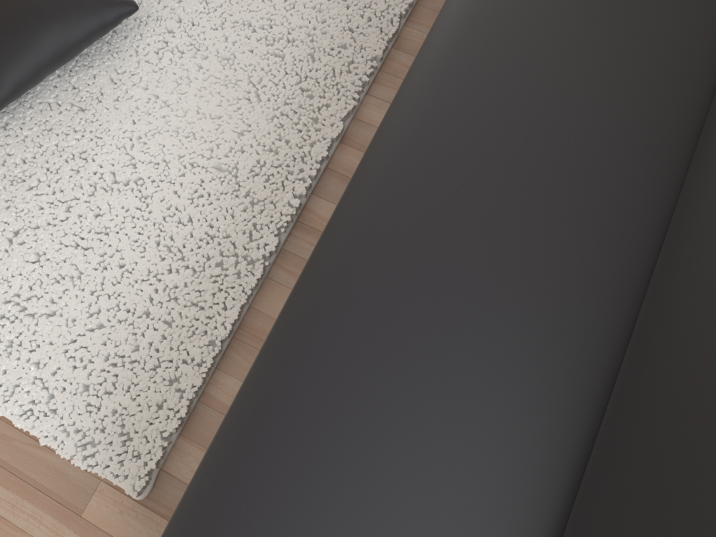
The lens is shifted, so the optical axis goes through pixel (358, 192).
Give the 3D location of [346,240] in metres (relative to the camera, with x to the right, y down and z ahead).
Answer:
(-0.02, 0.09, 1.14)

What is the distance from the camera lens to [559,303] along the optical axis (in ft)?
3.51

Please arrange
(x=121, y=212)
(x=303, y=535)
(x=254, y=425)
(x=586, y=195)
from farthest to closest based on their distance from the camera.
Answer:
(x=121, y=212), (x=586, y=195), (x=254, y=425), (x=303, y=535)

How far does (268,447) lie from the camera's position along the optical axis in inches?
40.1

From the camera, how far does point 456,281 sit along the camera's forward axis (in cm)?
109

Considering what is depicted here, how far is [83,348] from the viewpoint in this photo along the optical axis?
154 cm

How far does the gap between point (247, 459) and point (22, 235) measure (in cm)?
101

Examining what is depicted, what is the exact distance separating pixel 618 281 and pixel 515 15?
0.58m

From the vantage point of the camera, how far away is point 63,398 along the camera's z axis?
149cm

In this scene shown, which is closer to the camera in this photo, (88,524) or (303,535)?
(303,535)

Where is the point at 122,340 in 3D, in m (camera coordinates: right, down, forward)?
(-0.59, 0.37, 1.54)

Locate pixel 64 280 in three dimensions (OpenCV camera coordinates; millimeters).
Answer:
(-761, 227, 1597)

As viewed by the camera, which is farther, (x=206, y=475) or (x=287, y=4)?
(x=287, y=4)

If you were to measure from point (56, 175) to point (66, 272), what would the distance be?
11.1 inches

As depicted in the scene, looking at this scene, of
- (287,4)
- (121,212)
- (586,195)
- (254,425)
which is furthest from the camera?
(287,4)

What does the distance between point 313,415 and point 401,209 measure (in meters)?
0.39

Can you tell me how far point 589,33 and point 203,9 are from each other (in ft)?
3.79

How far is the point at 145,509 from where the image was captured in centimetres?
143

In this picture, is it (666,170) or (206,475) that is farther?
(666,170)

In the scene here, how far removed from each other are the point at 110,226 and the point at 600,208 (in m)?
1.22

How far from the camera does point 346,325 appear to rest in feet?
3.54

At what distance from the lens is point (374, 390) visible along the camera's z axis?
1.04 meters

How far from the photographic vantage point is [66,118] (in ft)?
5.81
